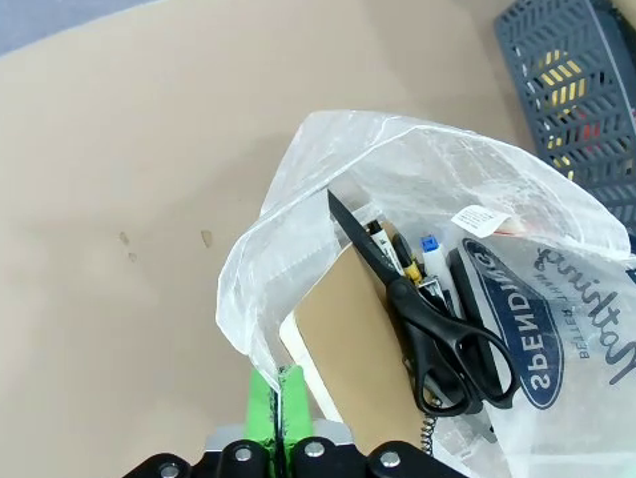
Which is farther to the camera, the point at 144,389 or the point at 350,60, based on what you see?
the point at 350,60

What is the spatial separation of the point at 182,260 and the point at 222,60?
0.153 meters

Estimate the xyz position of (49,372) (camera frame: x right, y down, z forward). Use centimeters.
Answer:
(-19.4, 9.4, 30.3)

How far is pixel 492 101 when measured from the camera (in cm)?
39.7

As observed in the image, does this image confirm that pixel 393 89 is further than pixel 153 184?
Yes

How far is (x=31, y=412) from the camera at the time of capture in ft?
0.975

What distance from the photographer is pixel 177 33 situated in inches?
13.26

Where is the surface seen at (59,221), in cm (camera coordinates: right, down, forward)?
(-18.4, -1.5, 31.1)

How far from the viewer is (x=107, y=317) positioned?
0.316 meters

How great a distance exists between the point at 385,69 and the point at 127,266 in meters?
0.251

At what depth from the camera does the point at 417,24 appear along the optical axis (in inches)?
15.13

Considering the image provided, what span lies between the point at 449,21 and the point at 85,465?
473 mm

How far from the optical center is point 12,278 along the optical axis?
30.0 centimetres

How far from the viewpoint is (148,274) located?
0.325m

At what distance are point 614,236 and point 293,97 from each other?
25.2cm

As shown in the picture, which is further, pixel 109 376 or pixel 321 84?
pixel 321 84

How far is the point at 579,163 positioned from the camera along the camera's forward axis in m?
0.345
